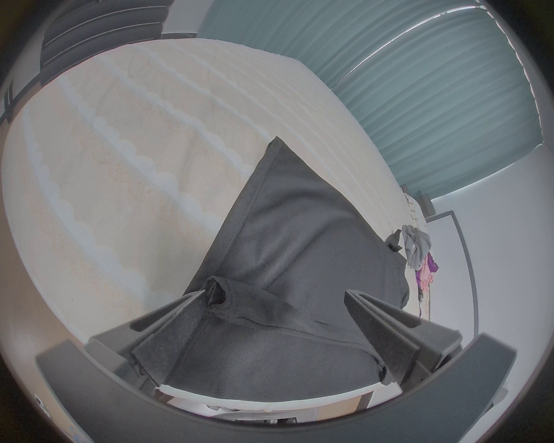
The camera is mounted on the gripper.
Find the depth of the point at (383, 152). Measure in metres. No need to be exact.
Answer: 1.29 metres
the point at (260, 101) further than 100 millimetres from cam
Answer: yep
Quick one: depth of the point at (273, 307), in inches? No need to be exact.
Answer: 5 inches
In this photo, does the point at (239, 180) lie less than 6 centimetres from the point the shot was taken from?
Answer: nope
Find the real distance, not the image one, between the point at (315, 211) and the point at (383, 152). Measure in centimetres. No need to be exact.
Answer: 169 centimetres
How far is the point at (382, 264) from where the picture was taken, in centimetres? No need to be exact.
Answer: 31 centimetres
